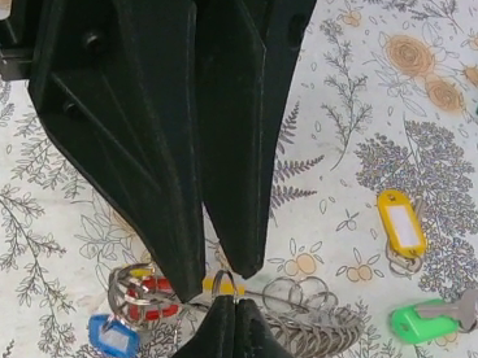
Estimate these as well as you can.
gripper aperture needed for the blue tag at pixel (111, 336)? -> 1.7 cm.
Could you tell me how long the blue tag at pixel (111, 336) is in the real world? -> 2.8 cm.
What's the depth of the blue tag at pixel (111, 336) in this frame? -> 25.4 cm.
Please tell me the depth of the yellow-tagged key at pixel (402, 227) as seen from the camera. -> 31.3 cm.
